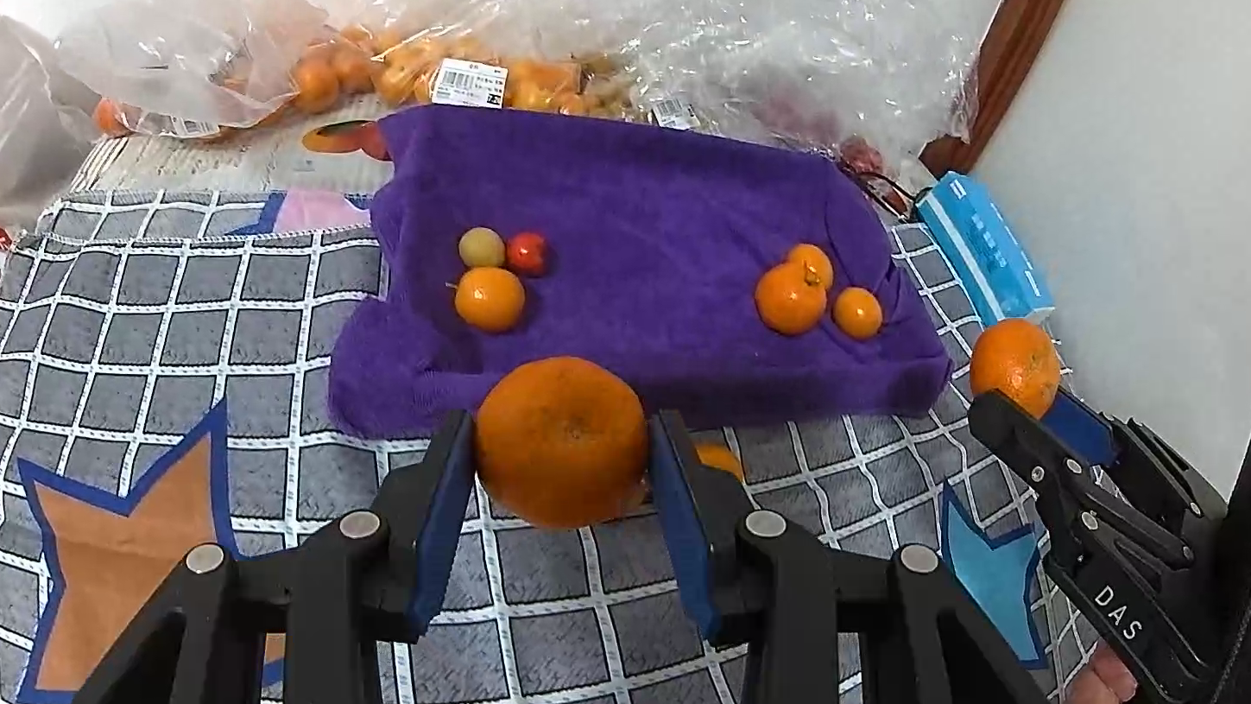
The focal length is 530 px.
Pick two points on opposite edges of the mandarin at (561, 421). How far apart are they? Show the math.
Actual span ≈ 3.9 cm
Edge pixels: (561, 357), (561, 529)
Span in the image = 529 − 357 = 172 px
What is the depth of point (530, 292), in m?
0.28
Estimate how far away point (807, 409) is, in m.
0.26
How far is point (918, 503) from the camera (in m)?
0.24
